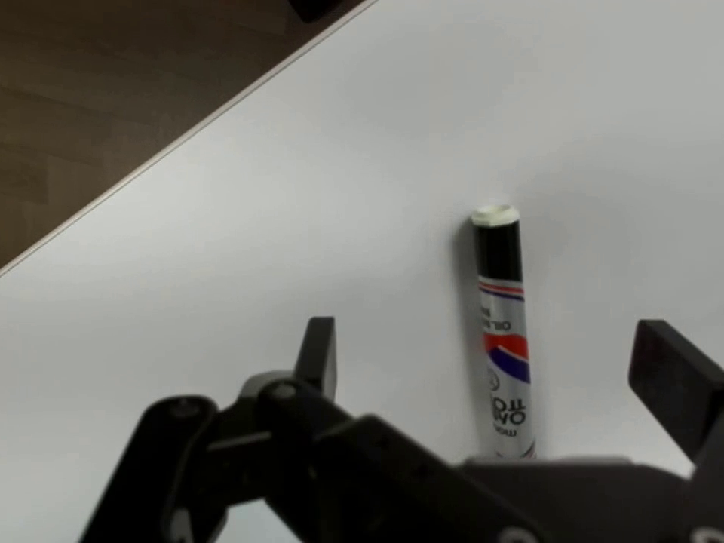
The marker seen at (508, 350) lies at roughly 20 cm from the camera.
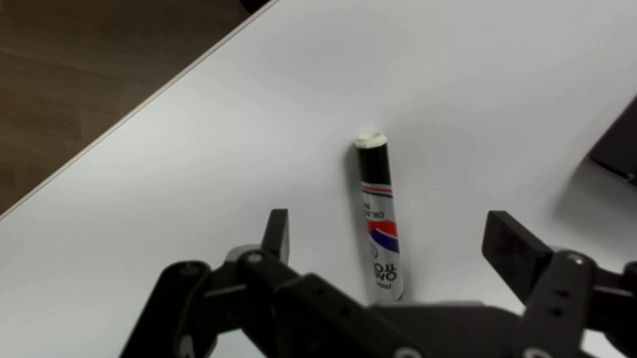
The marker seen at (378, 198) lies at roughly 19 cm from the camera.
